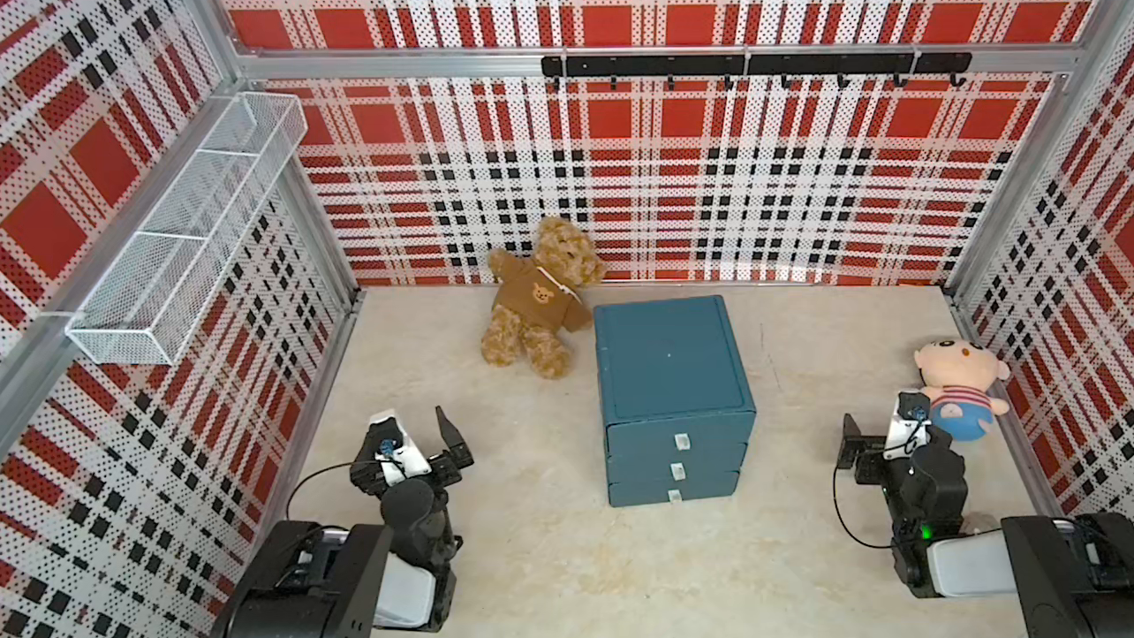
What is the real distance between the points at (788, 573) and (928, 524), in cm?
23.2
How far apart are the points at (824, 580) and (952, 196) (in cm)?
69.9
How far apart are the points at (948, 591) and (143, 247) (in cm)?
93.3
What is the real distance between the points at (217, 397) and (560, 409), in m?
0.49
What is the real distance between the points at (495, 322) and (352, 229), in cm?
34.8
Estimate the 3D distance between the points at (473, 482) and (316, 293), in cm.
50.6
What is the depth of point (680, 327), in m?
0.89
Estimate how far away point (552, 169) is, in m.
1.09
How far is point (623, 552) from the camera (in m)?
0.91
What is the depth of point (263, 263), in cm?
101.4
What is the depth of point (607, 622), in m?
0.85
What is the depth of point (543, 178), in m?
1.10
